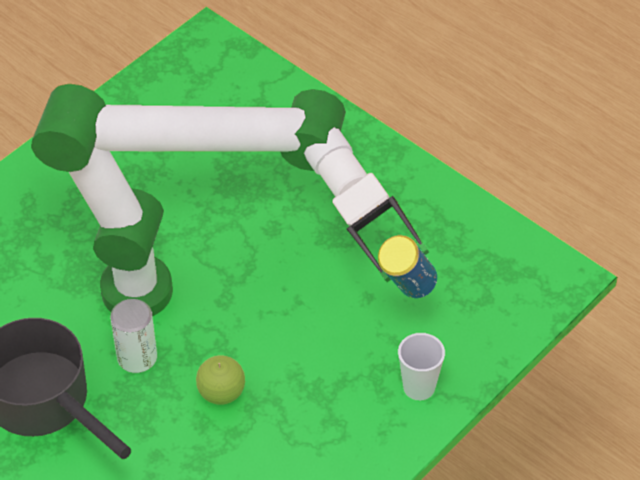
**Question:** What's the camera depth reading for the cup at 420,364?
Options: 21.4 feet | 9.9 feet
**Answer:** 9.9 feet

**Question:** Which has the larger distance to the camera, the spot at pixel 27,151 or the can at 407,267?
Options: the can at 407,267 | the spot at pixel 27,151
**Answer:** the spot at pixel 27,151

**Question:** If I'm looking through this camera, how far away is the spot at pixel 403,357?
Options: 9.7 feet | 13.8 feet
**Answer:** 9.7 feet

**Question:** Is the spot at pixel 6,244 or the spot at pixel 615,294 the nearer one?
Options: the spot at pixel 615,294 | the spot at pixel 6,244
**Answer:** the spot at pixel 6,244

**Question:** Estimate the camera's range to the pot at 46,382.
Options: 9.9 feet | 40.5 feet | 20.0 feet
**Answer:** 9.9 feet

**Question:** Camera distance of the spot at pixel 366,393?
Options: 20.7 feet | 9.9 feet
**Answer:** 9.9 feet

